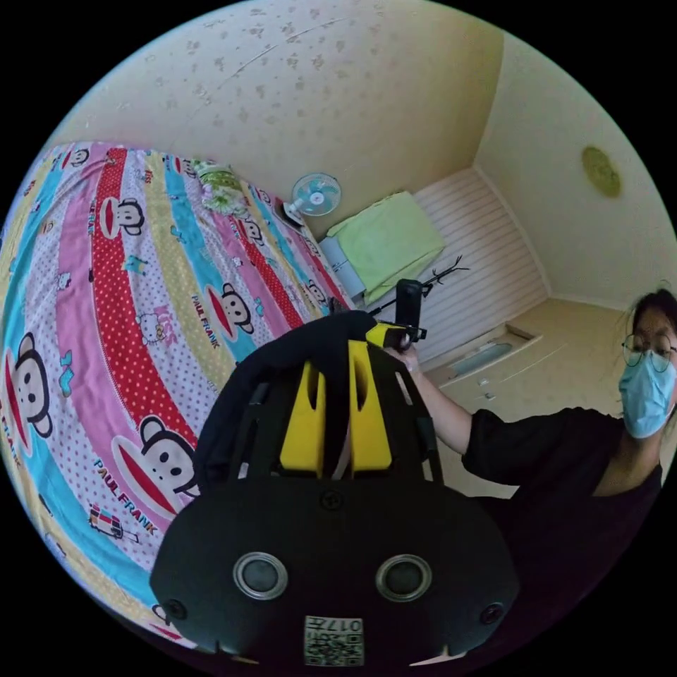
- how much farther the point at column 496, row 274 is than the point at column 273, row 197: 0.7 m
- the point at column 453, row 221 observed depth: 1.7 m
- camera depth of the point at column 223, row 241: 0.6 m
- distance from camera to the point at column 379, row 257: 1.8 m
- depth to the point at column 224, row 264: 0.5 m
